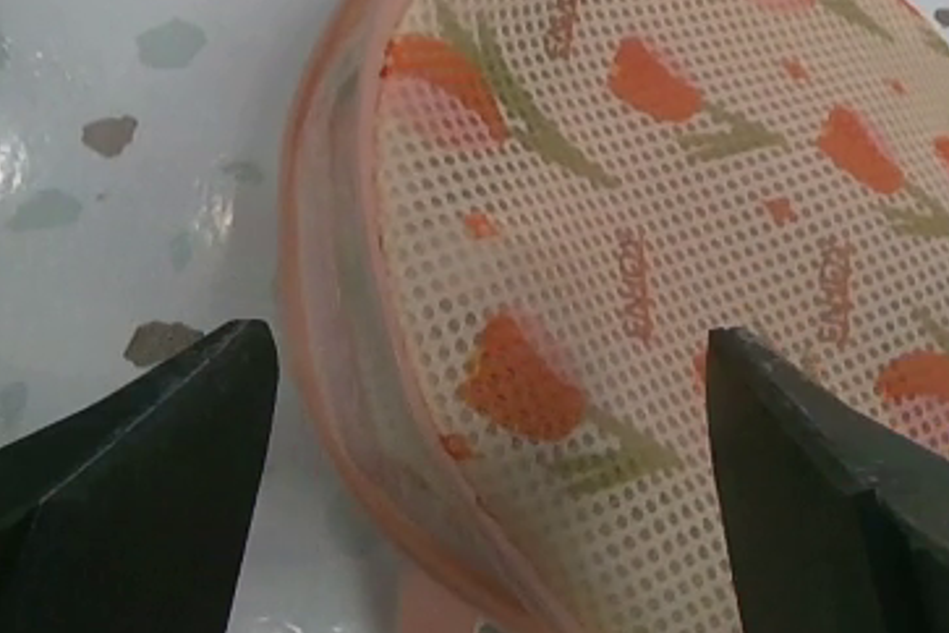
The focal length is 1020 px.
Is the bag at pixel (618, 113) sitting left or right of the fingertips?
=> Right.
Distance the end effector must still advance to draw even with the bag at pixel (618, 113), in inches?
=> 2.3 inches ahead.
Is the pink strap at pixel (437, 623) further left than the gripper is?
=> yes
